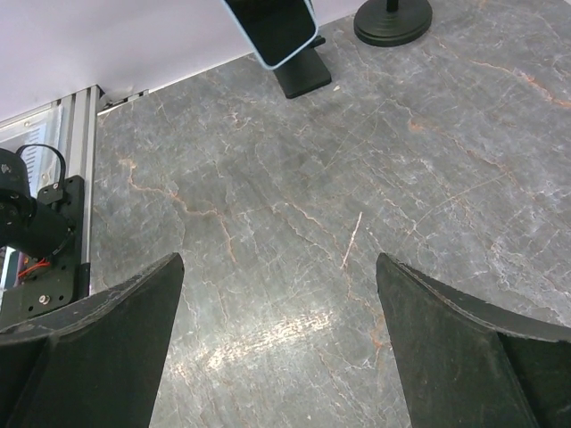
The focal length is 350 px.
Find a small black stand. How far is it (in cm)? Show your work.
Pixel: (385, 24)
Opposite edges: (354, 23), (430, 23)
Apparent size = 430 - 354 = 76 px
Physical size ≈ 10.8 cm
Distance from the camera = focal length * physical size / apparent size = 350 * 10.8 / 76 = 49.7 cm
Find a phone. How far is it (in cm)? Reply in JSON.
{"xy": [278, 27], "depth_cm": 36.8}
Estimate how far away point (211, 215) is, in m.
0.428
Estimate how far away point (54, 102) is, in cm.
62.5
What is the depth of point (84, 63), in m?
0.592
